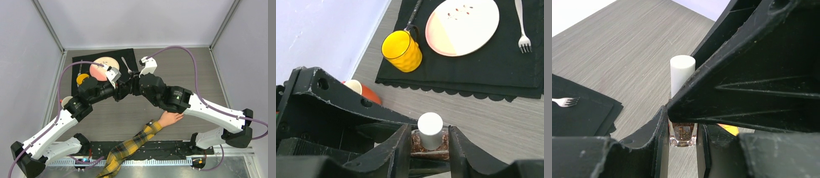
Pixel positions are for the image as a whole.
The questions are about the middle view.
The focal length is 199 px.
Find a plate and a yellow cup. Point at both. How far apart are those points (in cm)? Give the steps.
Plate: at (462, 23), depth ≈ 55.4 cm
Yellow cup: at (402, 51), depth ≈ 51.9 cm
Offset across the image ≈ 18.4 cm
Depth offset = 55.4 − 51.9 = 3.5 cm
Total distance = √(offset across the image² + depth offset²) = √(18.4² + 3.5²) = 18.7 cm
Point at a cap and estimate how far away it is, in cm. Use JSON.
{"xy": [431, 125], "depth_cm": 12.1}
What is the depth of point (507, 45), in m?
0.487
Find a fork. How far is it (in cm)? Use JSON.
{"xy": [521, 22], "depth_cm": 49.1}
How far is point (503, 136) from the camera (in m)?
0.435
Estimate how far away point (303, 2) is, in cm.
53.5
